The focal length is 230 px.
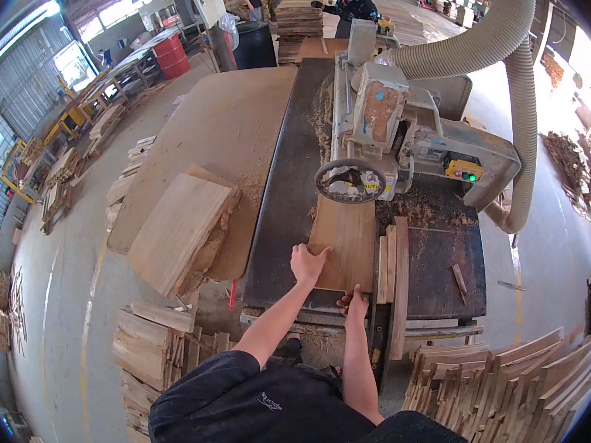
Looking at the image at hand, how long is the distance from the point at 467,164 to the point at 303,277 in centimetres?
69.4

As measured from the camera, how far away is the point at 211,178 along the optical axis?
0.91 m

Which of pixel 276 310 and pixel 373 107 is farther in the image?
pixel 373 107

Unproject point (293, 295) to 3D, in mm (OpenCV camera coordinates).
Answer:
(-6, 187, 552)

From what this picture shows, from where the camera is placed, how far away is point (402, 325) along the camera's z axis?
585mm

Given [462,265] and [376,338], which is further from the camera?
[462,265]

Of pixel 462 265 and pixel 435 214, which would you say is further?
pixel 435 214

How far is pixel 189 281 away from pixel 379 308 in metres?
0.63

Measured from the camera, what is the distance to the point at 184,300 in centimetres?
142.3

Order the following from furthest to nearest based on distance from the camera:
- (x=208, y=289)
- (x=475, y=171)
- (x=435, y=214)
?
(x=208, y=289) > (x=435, y=214) > (x=475, y=171)

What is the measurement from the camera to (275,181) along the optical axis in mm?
887

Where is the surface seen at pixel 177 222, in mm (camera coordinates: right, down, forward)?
(-451, 2, 789)

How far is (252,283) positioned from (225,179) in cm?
45.8

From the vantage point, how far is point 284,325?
0.47 metres

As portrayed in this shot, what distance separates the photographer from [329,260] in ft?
2.28

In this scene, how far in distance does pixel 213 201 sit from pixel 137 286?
142.7 cm

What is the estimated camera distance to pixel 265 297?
2.346 feet

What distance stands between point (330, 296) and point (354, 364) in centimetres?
23.9

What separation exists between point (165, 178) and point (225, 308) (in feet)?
3.14

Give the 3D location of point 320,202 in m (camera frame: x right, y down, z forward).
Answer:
(0.088, -0.067, 0.786)

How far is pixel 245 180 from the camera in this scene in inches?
36.26

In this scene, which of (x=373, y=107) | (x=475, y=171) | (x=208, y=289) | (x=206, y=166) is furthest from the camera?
(x=208, y=289)

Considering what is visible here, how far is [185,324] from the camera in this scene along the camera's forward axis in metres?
1.09
